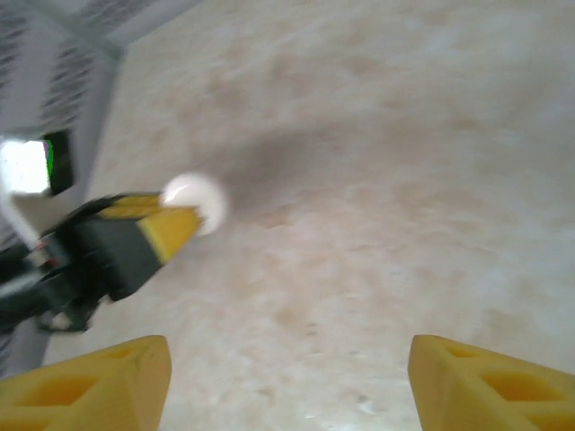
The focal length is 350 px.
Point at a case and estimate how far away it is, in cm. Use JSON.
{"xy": [197, 199], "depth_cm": 25.1}
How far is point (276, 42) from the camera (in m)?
0.50
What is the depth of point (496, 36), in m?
0.32
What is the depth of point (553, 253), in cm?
25.7
